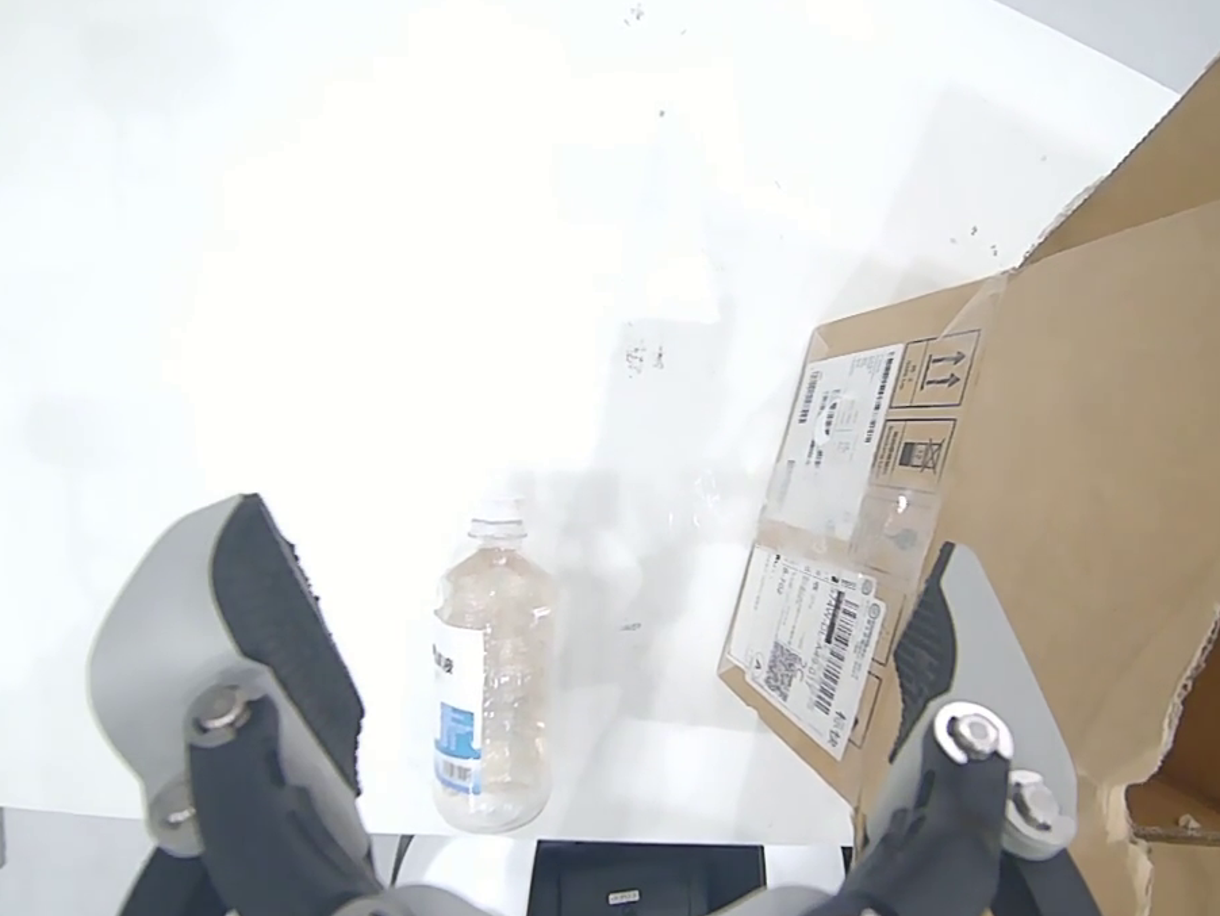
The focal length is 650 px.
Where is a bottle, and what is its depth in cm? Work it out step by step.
Pixel: (494, 598)
Opposite edges: (488, 831), (496, 499)
Apparent size = sqrt((496 - 488)^2 + (831 - 499)^2) = 332 px
True size ≈ 18.3 cm
Distance from the camera = focal length * true size / apparent size = 650 * 18.3 / 332 = 35.8 cm
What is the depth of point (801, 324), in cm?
41.2
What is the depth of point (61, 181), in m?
0.307
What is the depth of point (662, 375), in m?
0.395
